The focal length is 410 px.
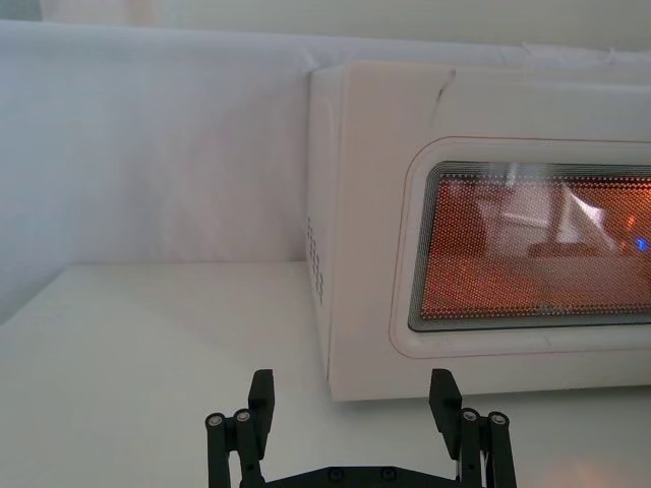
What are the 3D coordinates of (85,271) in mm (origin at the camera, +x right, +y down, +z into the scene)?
(-318, 36, 523)

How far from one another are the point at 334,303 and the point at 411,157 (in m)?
0.112

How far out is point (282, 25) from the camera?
1.796ft

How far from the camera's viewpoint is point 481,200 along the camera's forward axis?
26.6 cm

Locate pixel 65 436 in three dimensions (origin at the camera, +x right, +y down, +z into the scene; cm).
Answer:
(-19.6, 14.3, 29.7)

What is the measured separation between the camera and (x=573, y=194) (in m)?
0.272

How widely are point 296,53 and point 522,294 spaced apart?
0.369m

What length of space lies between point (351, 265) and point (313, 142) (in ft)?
0.693

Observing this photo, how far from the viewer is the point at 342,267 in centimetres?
26.9

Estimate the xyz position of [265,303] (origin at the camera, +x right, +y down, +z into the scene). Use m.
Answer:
(-0.075, 0.070, 0.480)

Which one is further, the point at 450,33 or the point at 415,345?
the point at 450,33

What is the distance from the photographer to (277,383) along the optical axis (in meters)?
0.362

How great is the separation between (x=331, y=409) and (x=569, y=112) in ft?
0.911

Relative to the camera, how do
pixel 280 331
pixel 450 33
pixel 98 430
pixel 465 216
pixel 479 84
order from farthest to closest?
pixel 450 33, pixel 280 331, pixel 98 430, pixel 465 216, pixel 479 84

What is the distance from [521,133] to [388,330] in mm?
154

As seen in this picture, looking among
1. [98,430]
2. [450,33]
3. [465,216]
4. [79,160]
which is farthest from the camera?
[450,33]

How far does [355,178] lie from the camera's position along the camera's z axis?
24.6 cm

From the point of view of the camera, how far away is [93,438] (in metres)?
0.298

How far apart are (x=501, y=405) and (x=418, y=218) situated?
0.192m

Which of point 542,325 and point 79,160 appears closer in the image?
point 542,325

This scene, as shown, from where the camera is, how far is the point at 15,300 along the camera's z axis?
0.549 m

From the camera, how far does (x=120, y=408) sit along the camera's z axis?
324 mm

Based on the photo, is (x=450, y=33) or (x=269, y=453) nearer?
(x=269, y=453)
